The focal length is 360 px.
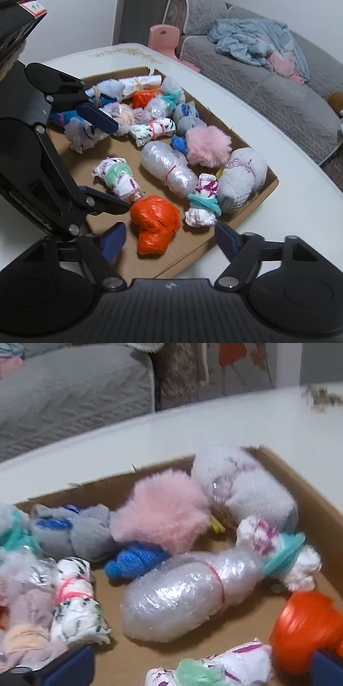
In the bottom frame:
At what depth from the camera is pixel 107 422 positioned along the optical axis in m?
1.105

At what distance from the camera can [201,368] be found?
3.917 feet

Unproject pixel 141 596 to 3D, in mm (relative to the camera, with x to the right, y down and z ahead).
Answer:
(-16, 42, 181)

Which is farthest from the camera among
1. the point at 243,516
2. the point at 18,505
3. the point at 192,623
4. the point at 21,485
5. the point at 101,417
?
the point at 101,417

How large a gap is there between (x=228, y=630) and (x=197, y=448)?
237 mm

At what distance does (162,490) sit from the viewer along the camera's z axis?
22.2cm

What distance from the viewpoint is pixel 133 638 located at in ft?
0.622

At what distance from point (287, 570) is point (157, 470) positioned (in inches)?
4.86

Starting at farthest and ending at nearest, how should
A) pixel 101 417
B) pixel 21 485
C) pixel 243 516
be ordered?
1. pixel 101 417
2. pixel 21 485
3. pixel 243 516

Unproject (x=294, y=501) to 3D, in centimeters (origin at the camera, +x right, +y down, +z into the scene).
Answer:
(7.6, -1.0, 21.8)

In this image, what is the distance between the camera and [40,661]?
0.531 ft

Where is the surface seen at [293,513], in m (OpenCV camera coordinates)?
(0.074, -0.002, 0.213)

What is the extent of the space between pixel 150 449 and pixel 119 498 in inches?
5.46

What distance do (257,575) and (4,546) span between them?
0.156 m

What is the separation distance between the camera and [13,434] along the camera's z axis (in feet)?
3.188

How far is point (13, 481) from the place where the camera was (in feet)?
1.238

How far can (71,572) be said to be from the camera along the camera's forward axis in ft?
0.691

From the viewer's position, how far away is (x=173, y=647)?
189 mm

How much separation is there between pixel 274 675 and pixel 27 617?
0.137 meters

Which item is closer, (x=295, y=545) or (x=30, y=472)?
(x=295, y=545)

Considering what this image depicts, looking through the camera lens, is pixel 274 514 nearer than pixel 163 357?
Yes

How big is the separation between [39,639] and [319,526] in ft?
0.590

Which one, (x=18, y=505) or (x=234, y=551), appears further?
(x=18, y=505)
